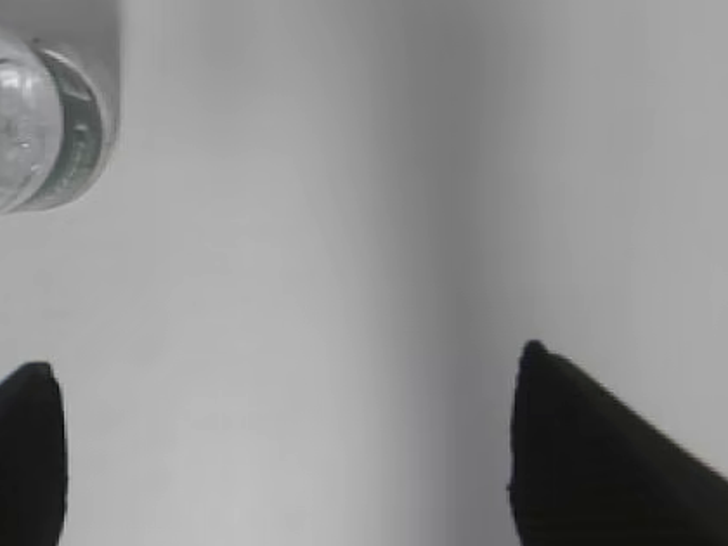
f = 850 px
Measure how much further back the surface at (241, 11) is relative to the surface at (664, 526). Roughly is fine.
Depth difference is 0.25 meters.
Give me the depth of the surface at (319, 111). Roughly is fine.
Looks like 0.34 meters.
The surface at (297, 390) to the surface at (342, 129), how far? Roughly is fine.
approx 0.11 meters
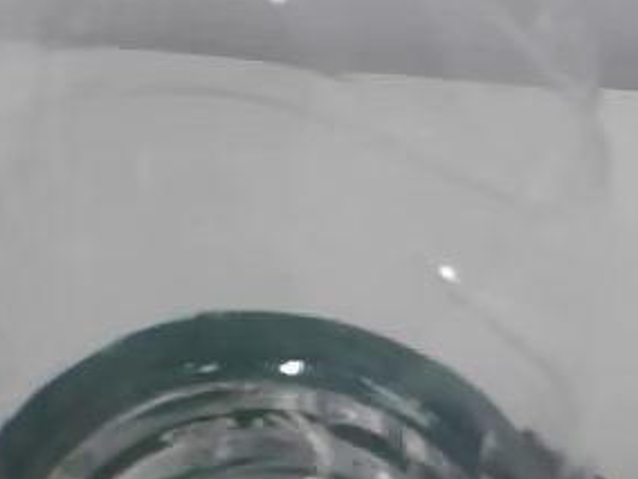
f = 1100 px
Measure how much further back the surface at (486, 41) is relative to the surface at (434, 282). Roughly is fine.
Depth difference is 0.10 meters.
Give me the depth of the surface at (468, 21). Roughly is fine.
Looks like 0.38 meters.
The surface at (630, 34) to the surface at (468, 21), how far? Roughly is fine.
approx 0.05 meters
